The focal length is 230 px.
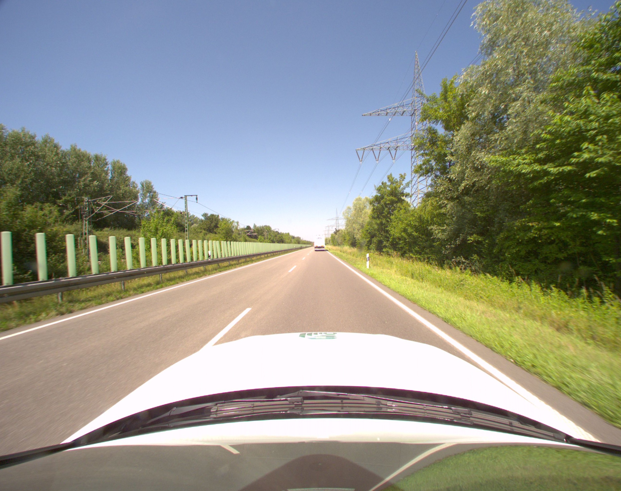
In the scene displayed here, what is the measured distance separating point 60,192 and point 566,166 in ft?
184

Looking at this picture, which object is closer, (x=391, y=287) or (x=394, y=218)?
(x=391, y=287)

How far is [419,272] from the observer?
33.2 feet

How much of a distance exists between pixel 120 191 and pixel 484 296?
5900 centimetres

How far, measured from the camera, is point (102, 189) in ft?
143

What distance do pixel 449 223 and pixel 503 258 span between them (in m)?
3.86

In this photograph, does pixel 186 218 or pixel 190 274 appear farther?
pixel 186 218

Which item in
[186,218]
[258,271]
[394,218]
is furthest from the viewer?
[186,218]

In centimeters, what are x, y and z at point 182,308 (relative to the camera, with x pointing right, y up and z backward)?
(-334, -160, -585)

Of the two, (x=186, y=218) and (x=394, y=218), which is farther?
(x=186, y=218)

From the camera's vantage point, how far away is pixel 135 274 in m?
8.57

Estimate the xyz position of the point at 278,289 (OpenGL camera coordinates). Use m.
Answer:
(-1.28, -1.58, -8.17)

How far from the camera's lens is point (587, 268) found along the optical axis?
21.4 ft

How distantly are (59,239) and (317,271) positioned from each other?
1136cm

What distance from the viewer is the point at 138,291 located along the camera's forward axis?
827cm

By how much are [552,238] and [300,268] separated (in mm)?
12074

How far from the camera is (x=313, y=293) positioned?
24.1 feet

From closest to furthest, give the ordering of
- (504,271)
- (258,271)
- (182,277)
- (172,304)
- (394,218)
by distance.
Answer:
1. (172,304)
2. (504,271)
3. (182,277)
4. (258,271)
5. (394,218)

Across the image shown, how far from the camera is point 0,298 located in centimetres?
493

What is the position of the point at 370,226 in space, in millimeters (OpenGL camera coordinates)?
(7415, 2315, -30844)

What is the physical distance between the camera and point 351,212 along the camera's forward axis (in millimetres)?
44343

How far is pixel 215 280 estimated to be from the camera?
10795mm

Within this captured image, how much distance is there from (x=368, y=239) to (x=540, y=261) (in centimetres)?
2507
